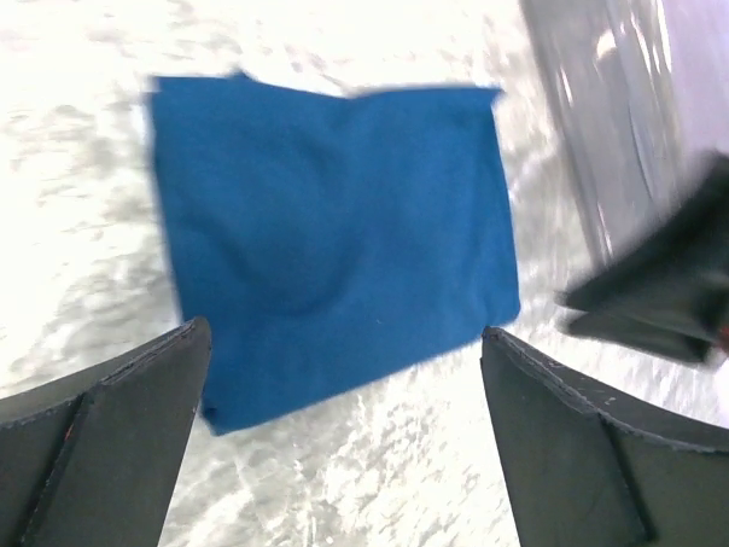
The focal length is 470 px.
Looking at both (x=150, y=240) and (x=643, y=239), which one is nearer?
(x=150, y=240)

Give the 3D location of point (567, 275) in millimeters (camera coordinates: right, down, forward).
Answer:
(197, 2, 457)

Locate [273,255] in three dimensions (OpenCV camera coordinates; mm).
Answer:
(-54, -11, 279)

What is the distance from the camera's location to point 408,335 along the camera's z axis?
327 millimetres

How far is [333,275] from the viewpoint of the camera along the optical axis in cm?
29.9

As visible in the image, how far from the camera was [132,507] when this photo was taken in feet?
0.330

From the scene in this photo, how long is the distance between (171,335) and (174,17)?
8.69 inches

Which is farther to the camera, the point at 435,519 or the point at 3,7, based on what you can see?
the point at 435,519

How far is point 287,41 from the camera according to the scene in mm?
305

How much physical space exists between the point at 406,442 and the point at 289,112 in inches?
9.41

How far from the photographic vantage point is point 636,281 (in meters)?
0.270

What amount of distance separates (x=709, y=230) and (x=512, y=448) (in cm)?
20.5

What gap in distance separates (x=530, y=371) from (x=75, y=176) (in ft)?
0.772

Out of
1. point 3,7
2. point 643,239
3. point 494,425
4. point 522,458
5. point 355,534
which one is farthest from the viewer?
point 355,534

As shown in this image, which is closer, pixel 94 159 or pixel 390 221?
pixel 94 159

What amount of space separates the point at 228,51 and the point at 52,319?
18.0 centimetres

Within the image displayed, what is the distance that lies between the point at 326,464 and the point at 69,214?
8.21 inches

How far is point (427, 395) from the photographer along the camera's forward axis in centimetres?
35.3

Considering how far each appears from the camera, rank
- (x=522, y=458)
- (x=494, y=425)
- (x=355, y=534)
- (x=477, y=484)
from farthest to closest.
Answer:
(x=477, y=484)
(x=355, y=534)
(x=494, y=425)
(x=522, y=458)

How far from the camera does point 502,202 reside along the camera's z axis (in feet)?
1.262

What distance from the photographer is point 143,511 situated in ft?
0.346

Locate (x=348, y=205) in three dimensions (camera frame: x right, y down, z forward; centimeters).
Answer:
(-1.1, -4.4, 30.8)

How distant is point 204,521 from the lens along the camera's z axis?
26.1 cm
